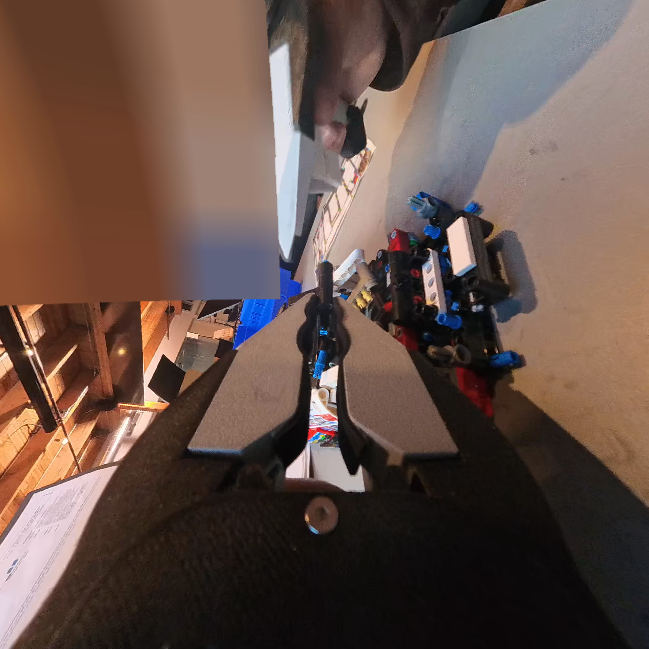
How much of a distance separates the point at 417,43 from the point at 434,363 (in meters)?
0.238

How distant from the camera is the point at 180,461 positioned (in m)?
0.062

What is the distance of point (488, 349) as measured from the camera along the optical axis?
0.363ft

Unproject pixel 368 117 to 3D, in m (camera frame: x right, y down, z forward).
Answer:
(0.060, -0.284, 0.373)

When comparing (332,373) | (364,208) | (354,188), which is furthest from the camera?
(354,188)

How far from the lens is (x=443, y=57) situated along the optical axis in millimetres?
211

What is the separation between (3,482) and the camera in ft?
13.014

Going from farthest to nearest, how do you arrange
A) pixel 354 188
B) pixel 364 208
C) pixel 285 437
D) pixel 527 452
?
pixel 354 188 → pixel 364 208 → pixel 527 452 → pixel 285 437

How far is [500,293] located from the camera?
10.4cm

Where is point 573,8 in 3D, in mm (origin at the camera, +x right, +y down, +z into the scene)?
(104, -132, 114)

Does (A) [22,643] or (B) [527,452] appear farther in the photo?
(B) [527,452]

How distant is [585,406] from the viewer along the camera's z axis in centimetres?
8.0

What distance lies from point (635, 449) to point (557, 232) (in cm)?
7.2

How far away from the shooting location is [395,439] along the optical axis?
6.7cm

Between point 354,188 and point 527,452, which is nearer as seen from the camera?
point 527,452

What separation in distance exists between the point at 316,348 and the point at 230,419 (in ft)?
0.322

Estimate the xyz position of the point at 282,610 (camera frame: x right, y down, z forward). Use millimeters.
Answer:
(-6, 41, 40)

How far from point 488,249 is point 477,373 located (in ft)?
0.191

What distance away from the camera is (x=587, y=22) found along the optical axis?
0.350 feet

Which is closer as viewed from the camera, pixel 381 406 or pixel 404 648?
pixel 404 648

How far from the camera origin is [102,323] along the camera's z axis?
4.793m
